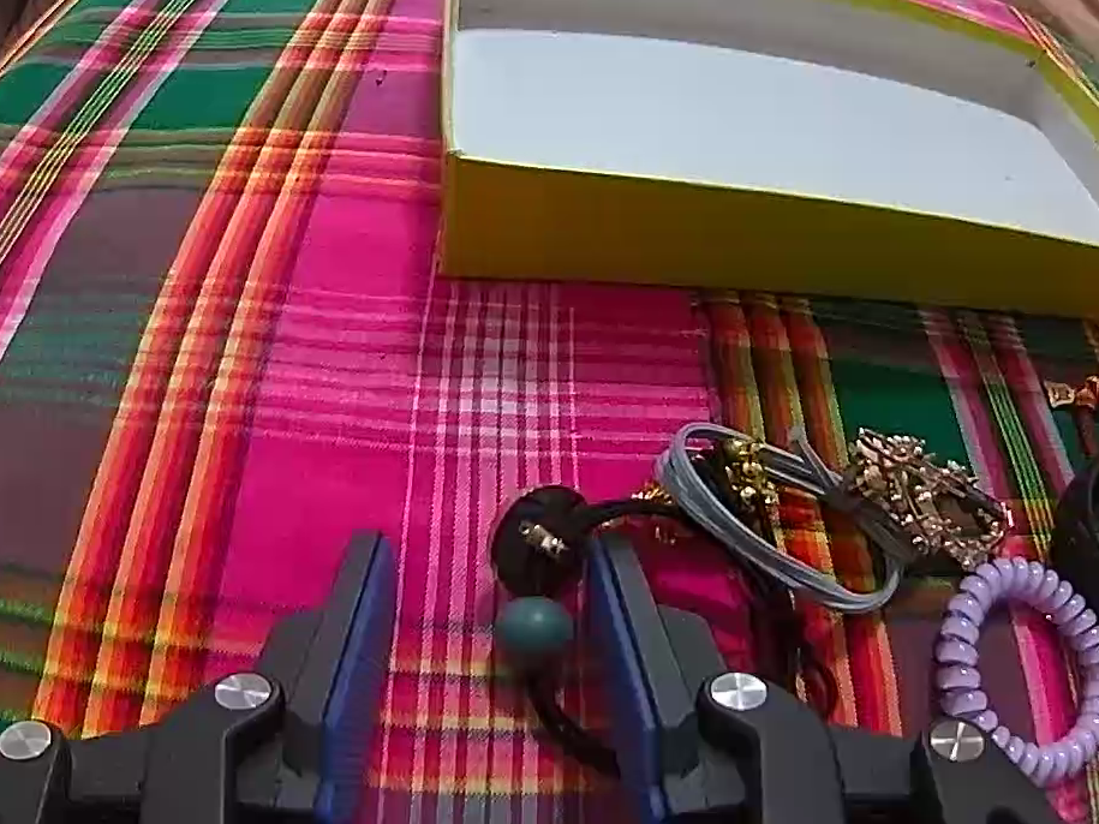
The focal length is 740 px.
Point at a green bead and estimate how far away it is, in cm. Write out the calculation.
Location: (536, 628)
Edge pixels: (494, 632), (573, 632)
Span in pixels = 573 − 494 = 79 px
Actual span ≈ 1.3 cm
Distance = focal length × actual span / span in pixels = 740 × 1.3 / 79 = 12.2 cm
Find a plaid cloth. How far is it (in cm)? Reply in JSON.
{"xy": [148, 340], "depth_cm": 15.2}
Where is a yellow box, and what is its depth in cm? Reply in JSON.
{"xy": [649, 113], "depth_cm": 22.0}
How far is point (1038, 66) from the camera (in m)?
0.26
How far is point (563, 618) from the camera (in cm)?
11.5
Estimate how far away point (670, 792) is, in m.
0.07
